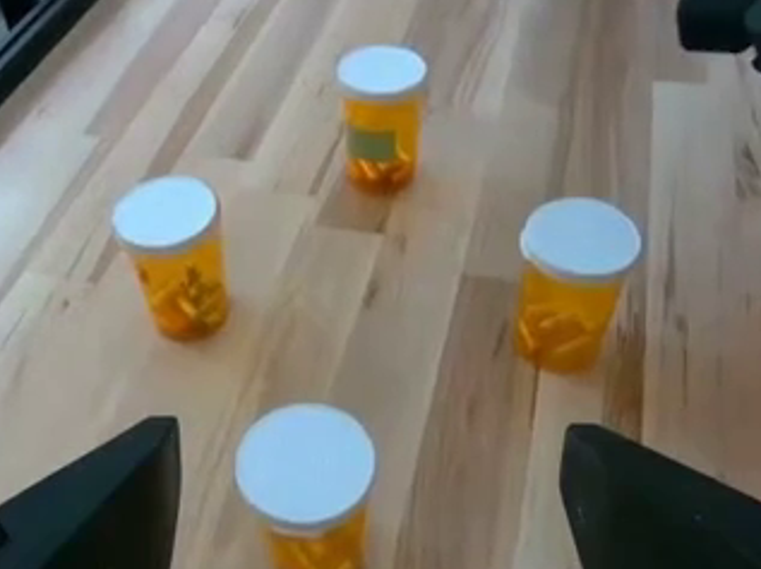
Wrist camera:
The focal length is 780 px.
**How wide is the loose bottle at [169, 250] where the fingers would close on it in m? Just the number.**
0.039

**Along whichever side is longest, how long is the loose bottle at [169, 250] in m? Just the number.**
0.075

